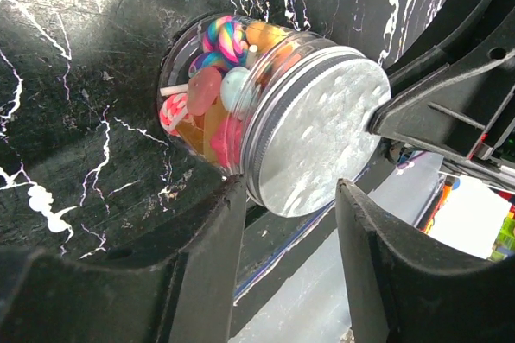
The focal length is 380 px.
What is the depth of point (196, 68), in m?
0.168
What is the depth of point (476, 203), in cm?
311.5
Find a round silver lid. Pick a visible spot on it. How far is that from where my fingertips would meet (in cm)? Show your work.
Where the fingertips would meet: pixel (288, 183), depth ≈ 14.9 cm
Round silver lid: pixel (313, 149), depth ≈ 16.2 cm
Ahead = object depth - fingertip depth = 16.2 - 14.9 = 1.3 cm
Right of the fingertips ≈ 1.0 cm
Down from the fingertips ≈ -1.3 cm
Distance = sqrt(ahead^2 + right^2 + down^2) = sqrt(1.3^2 + 1.0^2 + (-1.3)^2) = 2.1 cm
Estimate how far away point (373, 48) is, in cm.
34.6
